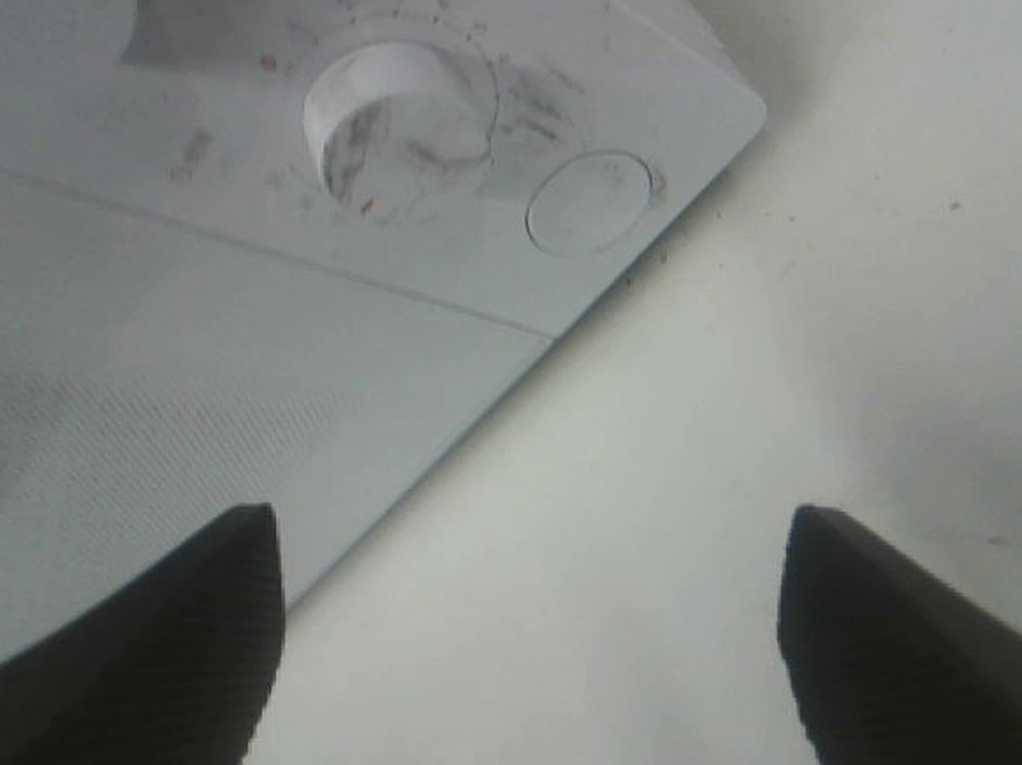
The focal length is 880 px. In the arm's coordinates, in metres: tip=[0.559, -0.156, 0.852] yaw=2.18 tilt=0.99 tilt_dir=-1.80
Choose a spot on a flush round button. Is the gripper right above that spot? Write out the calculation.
Flush round button: at (593, 199)
Going straight down, the gripper lands at: (886, 591)
Gap right in the image ~ -0.046 m
Gap up in the image ~ 0.099 m
Image right, in the arm's axes = (cos(yaw), sin(yaw)) = (cos(2.18), sin(2.18)) = (-0.572, 0.820)
Image up, in the arm's axes = (-sin(yaw), cos(yaw)) = (-0.820, -0.572)
Move = gap right * image right + gap up * image up = -0.046 * (-0.572, 0.820) + 0.099 * (-0.820, -0.572) = (-0.055, -0.094) m
Target = tip + move = (0.559, -0.156) + (-0.055, -0.094) = (0.504, -0.250) m
Distance to move = sqrt((-0.055)**2 + (-0.094)**2) = 0.109 m
Lined up (within 0.02 m)? 0.109 >= 0.02, so no
